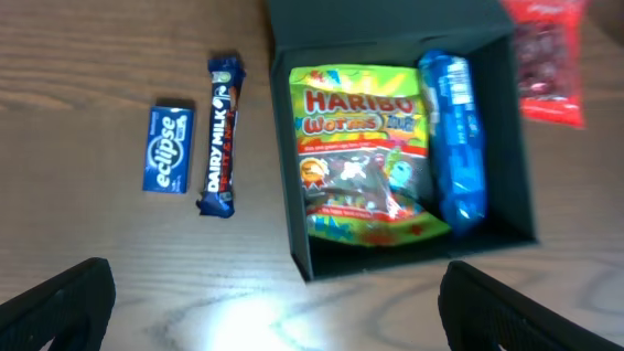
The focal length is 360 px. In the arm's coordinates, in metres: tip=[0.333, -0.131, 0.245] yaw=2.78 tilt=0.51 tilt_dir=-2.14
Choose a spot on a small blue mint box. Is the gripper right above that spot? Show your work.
Small blue mint box: at (167, 165)
Going straight down, the gripper lands at: (242, 197)
Error right in the picture: about -0.068 m
Error up in the picture: about 0.031 m
Picture right, in the arm's axes = (cos(yaw), sin(yaw)) = (cos(2.78), sin(2.78)) = (-0.935, 0.354)
Picture up, in the arm's axes = (-sin(yaw), cos(yaw)) = (-0.354, -0.935)
Move = error right * picture right + error up * picture up = -0.068 * (-0.935, 0.354) + 0.031 * (-0.354, -0.935) = (0.053, -0.053) m
New position = tip + move = (0.333, -0.131) + (0.053, -0.053) = (0.386, -0.184) m
Length of the move = sqrt(0.053^2 + (-0.053)^2) = 0.075 m
Lined up (within 0.02 m)? 0.075 >= 0.02, so no
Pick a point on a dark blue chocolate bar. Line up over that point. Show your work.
Dark blue chocolate bar: at (216, 203)
Going straight down, the gripper lands at: (242, 197)
Error right in the picture: about -0.023 m
Error up in the picture: about -0.003 m
Picture right, in the arm's axes = (cos(yaw), sin(yaw)) = (cos(2.78), sin(2.78)) = (-0.935, 0.354)
Picture up, in the arm's axes = (-sin(yaw), cos(yaw)) = (-0.354, -0.935)
Move = error right * picture right + error up * picture up = -0.023 * (-0.935, 0.354) + (-0.003) * (-0.354, -0.935) = (0.023, -0.005) m
New position = tip + move = (0.333, -0.131) + (0.023, -0.005) = (0.356, -0.136) m
Length of the move = sqrt(0.023^2 + (-0.005)^2) = 0.024 m
Lined up before the move (within 0.02 m)? 0.024 >= 0.02, so no
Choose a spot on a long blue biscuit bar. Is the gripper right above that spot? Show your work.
Long blue biscuit bar: at (455, 126)
Going straight down, the gripper lands at: (242, 197)
Error right in the picture: about 0.192 m
Error up in the picture: about 0.067 m
Picture right, in the arm's axes = (cos(yaw), sin(yaw)) = (cos(2.78), sin(2.78)) = (-0.935, 0.354)
Picture up, in the arm's axes = (-sin(yaw), cos(yaw)) = (-0.354, -0.935)
Move = error right * picture right + error up * picture up = 0.192 * (-0.935, 0.354) + 0.067 * (-0.354, -0.935) = (-0.203, 0.005) m
New position = tip + move = (0.333, -0.131) + (-0.203, 0.005) = (0.130, -0.126) m
Length of the move = sqrt((-0.203)^2 + 0.005^2) = 0.203 m
Lined up (within 0.02 m)? 0.203 >= 0.02, so no
